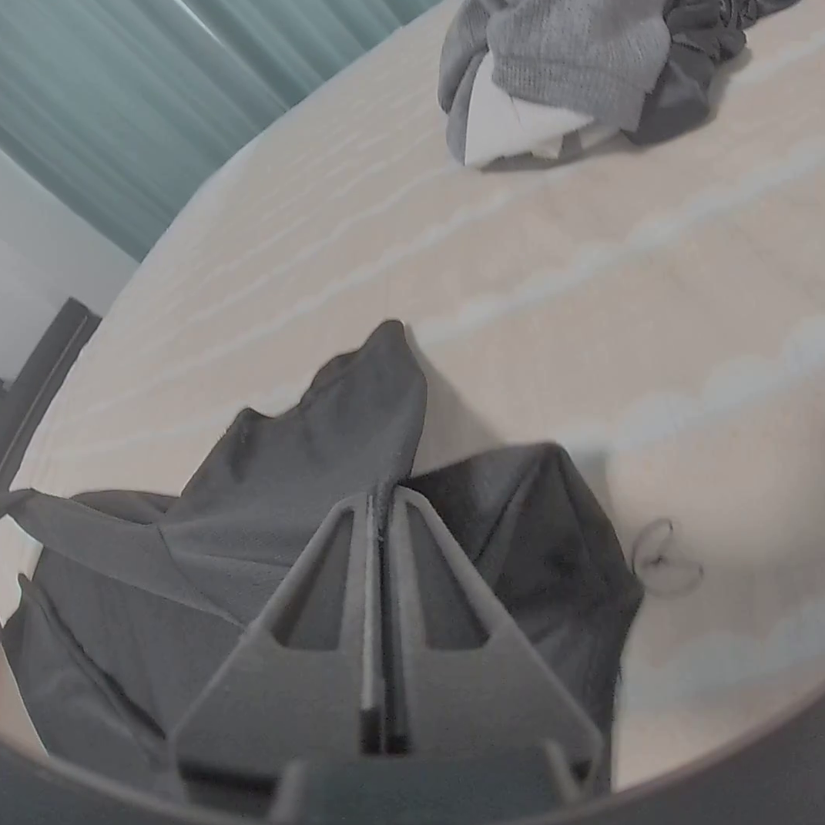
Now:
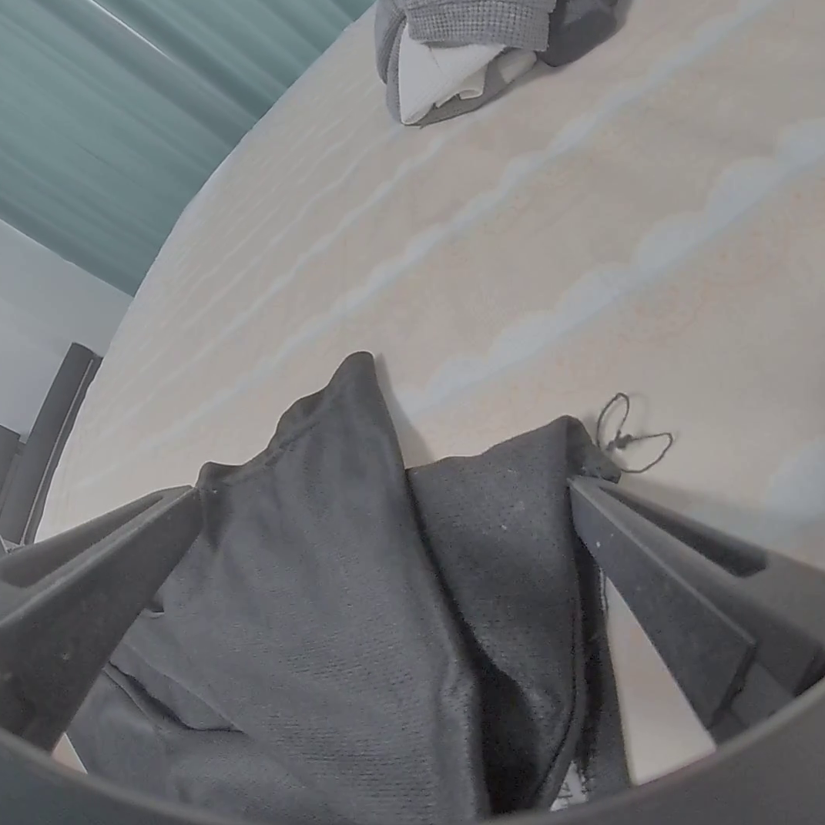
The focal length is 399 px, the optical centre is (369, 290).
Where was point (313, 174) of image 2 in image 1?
[353, 189]
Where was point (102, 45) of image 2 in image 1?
[146, 7]
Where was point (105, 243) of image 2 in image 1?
[117, 203]
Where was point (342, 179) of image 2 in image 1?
[388, 206]
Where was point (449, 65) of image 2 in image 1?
[530, 122]
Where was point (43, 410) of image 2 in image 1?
[30, 360]
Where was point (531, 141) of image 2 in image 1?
[608, 226]
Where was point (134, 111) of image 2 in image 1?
[167, 77]
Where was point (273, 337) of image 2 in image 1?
[298, 364]
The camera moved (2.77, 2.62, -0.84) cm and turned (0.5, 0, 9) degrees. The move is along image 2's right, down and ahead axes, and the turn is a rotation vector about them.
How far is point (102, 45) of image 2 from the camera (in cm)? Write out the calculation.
Same point in image 1: (146, 7)
Lens distortion: too large to triangulate
Estimated depth ≈ 122.6 cm
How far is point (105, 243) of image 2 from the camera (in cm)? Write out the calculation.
Same point in image 1: (117, 203)
Lens distortion: too large to triangulate
Estimated depth ≈ 203.1 cm
